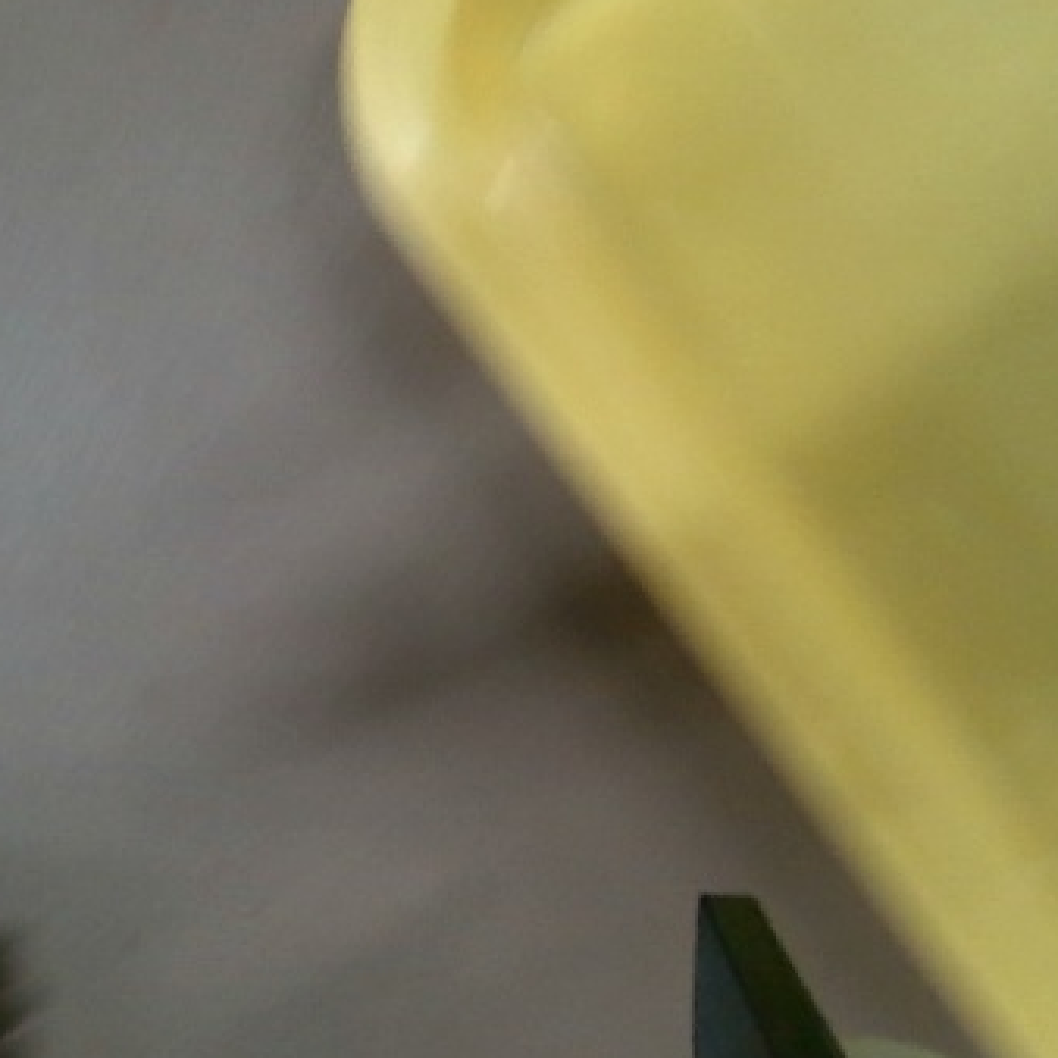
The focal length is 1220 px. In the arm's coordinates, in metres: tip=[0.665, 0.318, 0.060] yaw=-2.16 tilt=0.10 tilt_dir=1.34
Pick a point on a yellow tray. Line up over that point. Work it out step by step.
Yellow tray: pixel (893, 120)
Where the gripper would land: (400, 747)
Offset right in the picture ≈ 0.084 m
Offset up in the picture ≈ 0.110 m
Picture right, in the arm's axes = (cos(yaw), sin(yaw)) = (cos(-2.16), sin(-2.16)) = (-0.556, -0.831)
Picture up, in the arm's axes = (-sin(yaw), cos(yaw)) = (0.831, -0.556)
Move = offset right × picture right + offset up × picture up = 0.084 × (-0.556, -0.831) + 0.110 × (0.831, -0.556) = (0.045, -0.131) m
New position = tip + move = (0.665, 0.318) + (0.045, -0.131) = (0.710, 0.187) m
Distance to move = √(0.045² + (-0.131)²) = 0.139 m
Lined up already (within 0.02 m)? 0.139 ≥ 0.02, so no
